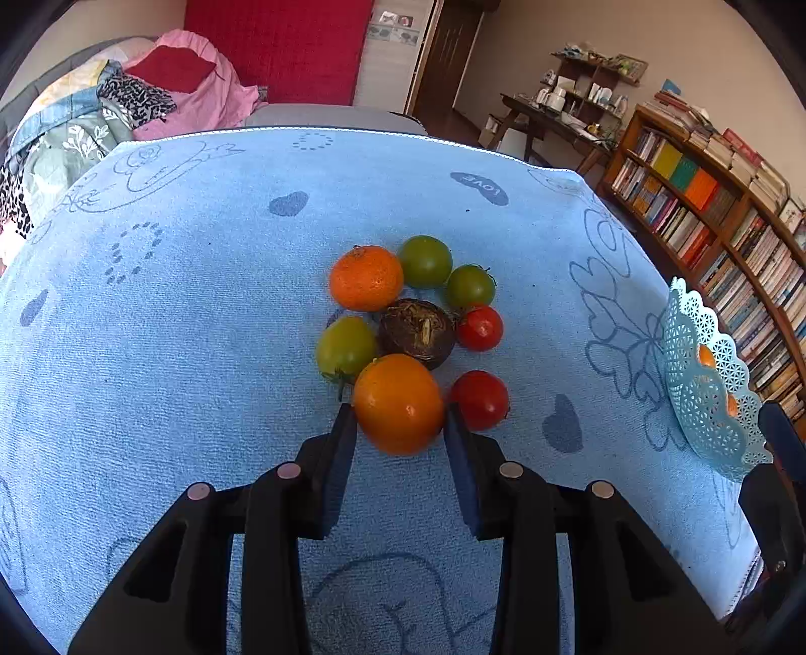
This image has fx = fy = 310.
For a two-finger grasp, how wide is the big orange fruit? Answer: Just about 3.5cm.
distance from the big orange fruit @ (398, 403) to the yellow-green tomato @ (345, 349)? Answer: Somewhere around 3.7cm.
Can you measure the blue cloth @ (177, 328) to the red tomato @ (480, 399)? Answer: ~16.1cm
